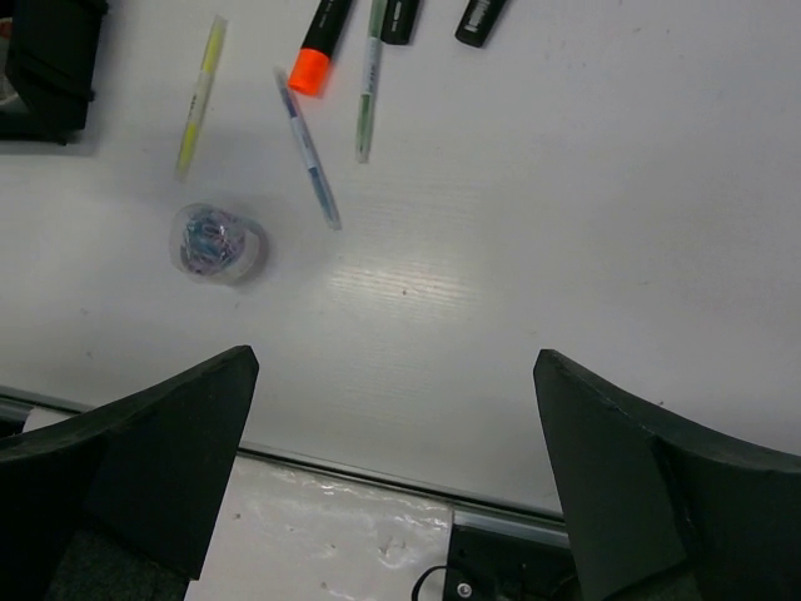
forward distance from the gripper tips along the gripper's pointing direction to the green pen at (368, 125) (inches) ... 11
left/right shift for the blue pen at (295, 119) (inches) ... left 4
gap fingertips the orange highlighter at (313, 63) (inches) ... 13
